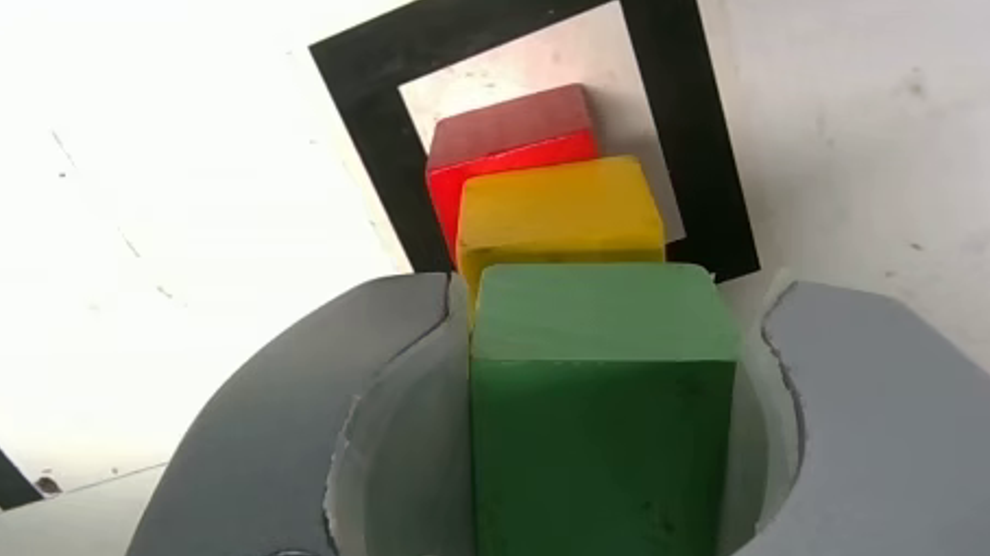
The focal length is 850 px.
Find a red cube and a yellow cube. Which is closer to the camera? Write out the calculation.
Red cube: at (533, 131), depth ≈ 20.5 cm
Yellow cube: at (581, 210), depth ≈ 17.4 cm
Depths: 17.4 < 20.5
Answer: yellow cube
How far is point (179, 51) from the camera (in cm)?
22.6
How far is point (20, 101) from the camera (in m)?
0.235
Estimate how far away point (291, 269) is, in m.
0.261
